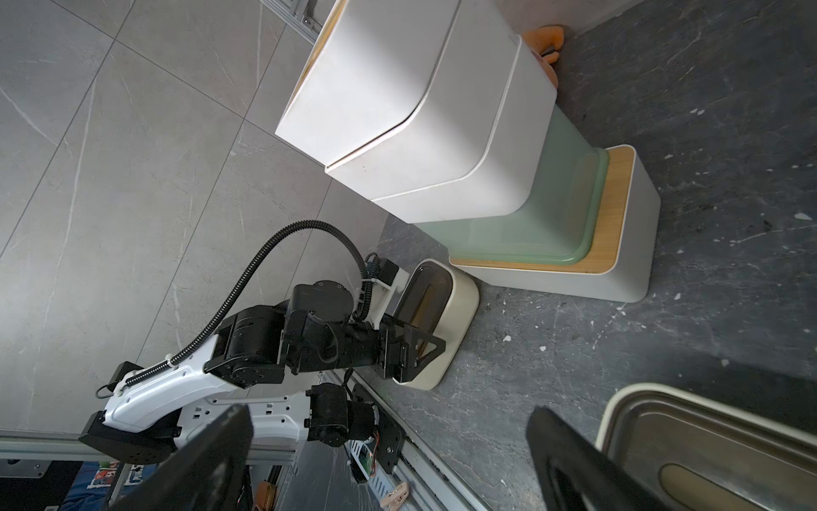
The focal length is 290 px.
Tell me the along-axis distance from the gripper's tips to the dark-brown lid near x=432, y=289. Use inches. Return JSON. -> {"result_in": 13.5}
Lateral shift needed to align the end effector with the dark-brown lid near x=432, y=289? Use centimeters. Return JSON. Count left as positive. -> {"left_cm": -6.2}
